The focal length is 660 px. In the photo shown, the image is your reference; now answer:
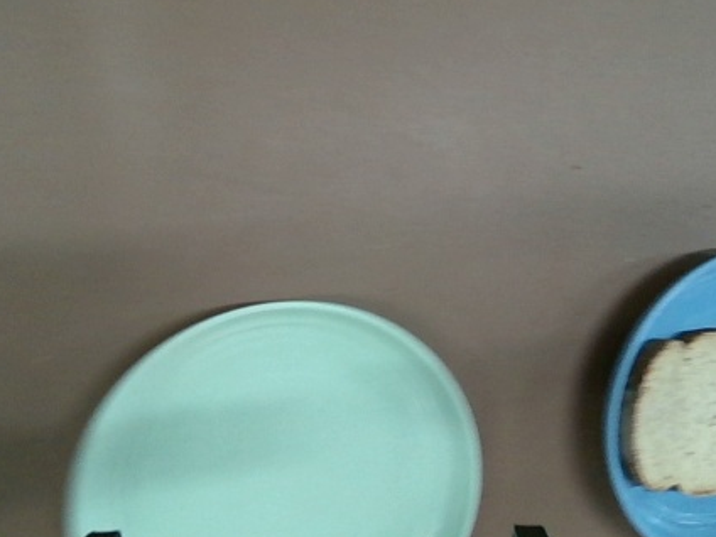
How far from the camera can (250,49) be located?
12.40 inches

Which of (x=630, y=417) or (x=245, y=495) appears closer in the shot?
(x=245, y=495)

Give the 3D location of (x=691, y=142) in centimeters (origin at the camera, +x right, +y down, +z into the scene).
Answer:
(19.4, -7.3, 38.0)

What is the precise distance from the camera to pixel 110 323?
0.312 meters

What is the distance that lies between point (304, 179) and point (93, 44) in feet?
0.369

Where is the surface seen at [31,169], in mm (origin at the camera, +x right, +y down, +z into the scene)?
(-147, -44, 297)

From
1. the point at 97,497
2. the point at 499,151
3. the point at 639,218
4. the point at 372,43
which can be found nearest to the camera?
the point at 97,497

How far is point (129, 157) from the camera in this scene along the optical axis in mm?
307

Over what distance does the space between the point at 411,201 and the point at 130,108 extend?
0.470ft

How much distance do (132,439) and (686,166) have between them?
0.339 metres

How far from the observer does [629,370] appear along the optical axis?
0.371 m

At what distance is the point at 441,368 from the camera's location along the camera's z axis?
33.3 centimetres

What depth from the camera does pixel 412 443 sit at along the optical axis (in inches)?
13.70

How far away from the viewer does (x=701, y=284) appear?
37.9 cm

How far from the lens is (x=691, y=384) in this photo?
0.373 m

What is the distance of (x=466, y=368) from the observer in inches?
14.22

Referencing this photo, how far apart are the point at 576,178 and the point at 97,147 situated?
0.249 m

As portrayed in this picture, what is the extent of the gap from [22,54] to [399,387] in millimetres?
236

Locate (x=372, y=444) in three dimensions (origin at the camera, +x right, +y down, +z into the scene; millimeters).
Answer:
(8, 94, 345)

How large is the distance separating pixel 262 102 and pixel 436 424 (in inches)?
7.38

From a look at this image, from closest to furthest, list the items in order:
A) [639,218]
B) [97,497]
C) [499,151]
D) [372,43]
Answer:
[97,497], [372,43], [499,151], [639,218]

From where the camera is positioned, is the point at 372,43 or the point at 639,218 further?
the point at 639,218

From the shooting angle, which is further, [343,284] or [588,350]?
[588,350]
